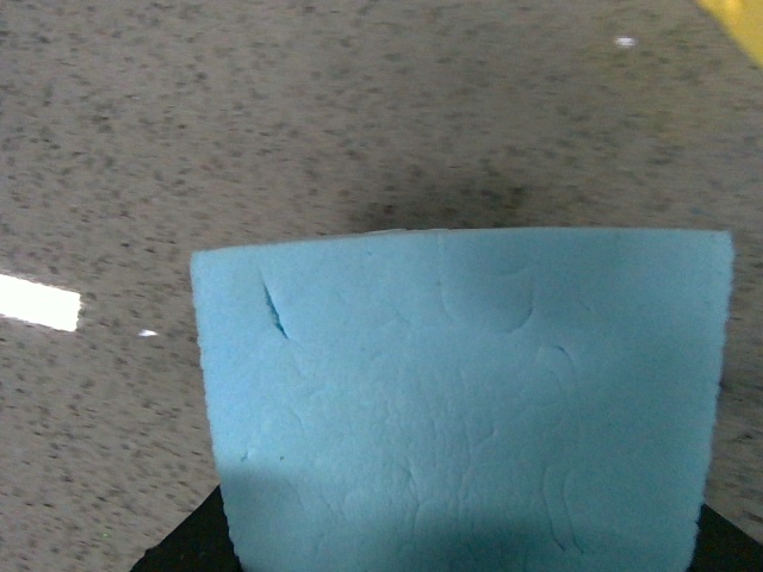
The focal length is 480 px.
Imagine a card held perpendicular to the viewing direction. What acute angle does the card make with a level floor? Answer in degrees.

7

